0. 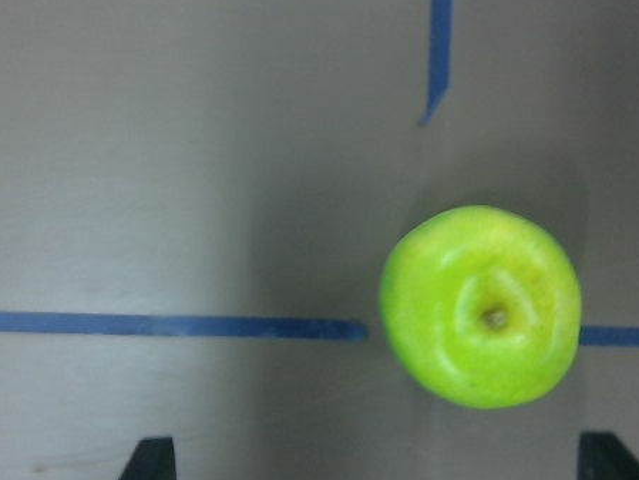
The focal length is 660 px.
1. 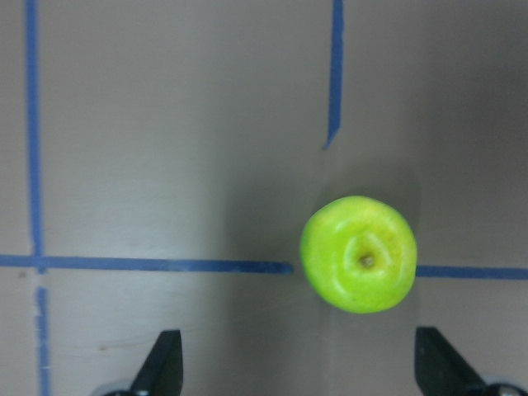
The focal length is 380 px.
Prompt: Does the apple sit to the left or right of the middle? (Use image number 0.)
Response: Right

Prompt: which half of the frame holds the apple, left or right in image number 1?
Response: Right

